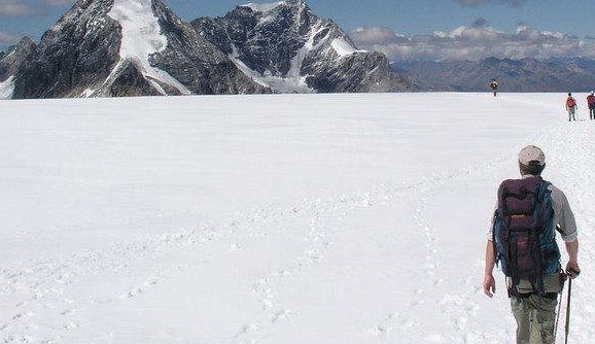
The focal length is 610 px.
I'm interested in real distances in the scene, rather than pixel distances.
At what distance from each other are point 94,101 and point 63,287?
68798 mm

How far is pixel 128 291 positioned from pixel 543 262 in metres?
7.29

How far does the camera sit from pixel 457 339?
322 inches

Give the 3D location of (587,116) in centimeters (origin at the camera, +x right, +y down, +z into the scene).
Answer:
(2230, -420, 4524)

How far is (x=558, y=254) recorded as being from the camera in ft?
20.6

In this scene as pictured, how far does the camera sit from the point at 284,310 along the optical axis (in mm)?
9671

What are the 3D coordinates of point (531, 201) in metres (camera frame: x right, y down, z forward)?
(2.36, 0.30, 6.01)

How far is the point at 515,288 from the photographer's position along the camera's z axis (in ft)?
20.9

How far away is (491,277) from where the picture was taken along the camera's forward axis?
21.6 feet

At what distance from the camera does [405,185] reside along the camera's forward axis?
19457 millimetres

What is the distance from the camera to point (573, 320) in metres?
8.49

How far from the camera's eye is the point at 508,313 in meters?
8.96

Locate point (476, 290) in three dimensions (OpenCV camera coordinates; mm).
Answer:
(2937, 1951, 9963)

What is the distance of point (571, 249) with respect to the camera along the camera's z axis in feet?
20.8
